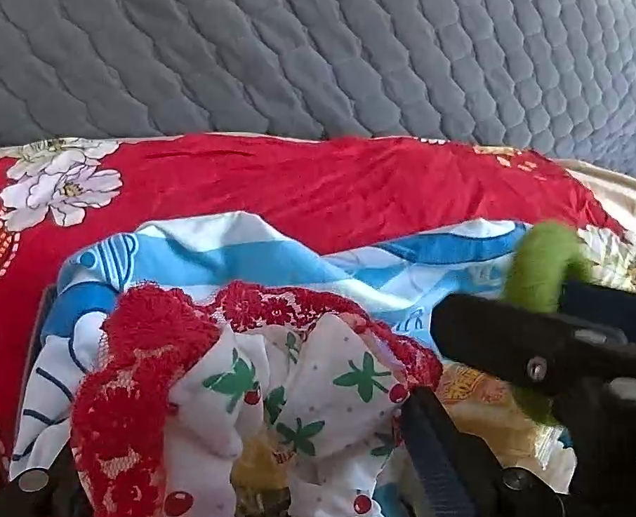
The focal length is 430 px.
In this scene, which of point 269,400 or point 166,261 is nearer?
point 269,400

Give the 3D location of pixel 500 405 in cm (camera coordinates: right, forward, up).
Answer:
(7.5, 15.8, -5.8)

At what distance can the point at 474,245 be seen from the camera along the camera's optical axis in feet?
0.766

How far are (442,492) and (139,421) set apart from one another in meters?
0.066

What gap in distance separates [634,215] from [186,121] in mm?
661

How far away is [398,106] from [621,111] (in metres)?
0.544

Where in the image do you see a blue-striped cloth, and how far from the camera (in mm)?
(287, 259), 207 mm

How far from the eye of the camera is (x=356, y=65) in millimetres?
467

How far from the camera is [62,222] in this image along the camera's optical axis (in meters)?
0.257

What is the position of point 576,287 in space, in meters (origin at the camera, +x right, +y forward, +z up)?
(0.096, 0.139, -0.010)

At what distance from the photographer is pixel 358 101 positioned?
0.492m

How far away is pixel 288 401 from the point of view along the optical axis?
4.13 inches

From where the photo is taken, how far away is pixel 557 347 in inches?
3.28

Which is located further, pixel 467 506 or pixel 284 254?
pixel 284 254

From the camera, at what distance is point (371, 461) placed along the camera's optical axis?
108mm

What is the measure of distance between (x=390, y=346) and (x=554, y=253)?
0.075m

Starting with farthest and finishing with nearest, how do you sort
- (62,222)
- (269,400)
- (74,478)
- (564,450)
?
(62,222) > (564,450) > (269,400) > (74,478)

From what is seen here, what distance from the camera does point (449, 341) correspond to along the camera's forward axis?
113mm
